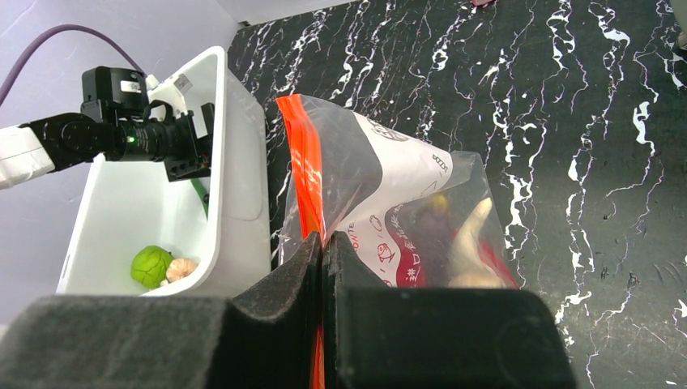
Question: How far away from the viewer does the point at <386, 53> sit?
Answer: 598 millimetres

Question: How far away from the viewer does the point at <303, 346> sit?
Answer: 86 millimetres

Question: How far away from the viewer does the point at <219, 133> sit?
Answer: 476 millimetres

